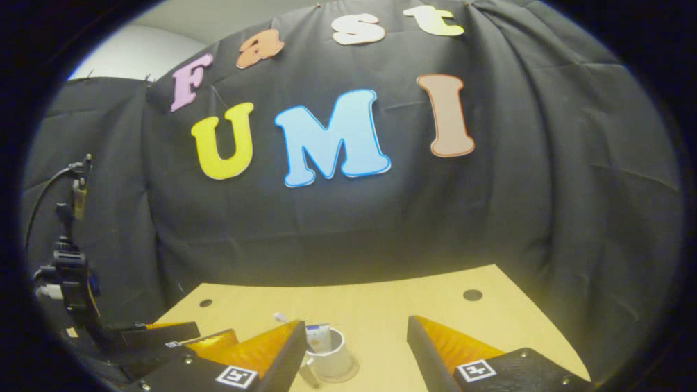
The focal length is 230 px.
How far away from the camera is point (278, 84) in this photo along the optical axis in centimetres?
68.1

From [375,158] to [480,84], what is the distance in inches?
18.28

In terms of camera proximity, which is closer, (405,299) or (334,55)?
(405,299)

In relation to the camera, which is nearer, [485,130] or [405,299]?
[405,299]

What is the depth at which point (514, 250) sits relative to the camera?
58.0cm

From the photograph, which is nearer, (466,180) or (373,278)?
(466,180)

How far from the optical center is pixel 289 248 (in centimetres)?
73.7

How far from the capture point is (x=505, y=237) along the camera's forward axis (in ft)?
1.924

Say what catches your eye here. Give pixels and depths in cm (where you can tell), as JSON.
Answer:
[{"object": "coaster", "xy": [352, 370], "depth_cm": 27.9}, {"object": "toothpaste", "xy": [318, 334]}]

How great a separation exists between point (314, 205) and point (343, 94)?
0.414 metres

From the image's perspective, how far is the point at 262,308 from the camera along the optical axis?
0.529 metres

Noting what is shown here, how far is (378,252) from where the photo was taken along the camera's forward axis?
67.4cm

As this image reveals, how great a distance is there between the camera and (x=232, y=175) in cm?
73.7

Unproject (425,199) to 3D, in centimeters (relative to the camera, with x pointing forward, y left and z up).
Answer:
(62.6, -22.4, -0.8)

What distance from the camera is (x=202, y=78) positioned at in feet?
2.349

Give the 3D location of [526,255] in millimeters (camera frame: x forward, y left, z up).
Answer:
(567, -619, -211)

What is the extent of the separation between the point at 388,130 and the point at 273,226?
0.518 meters

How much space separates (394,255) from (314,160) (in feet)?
1.380
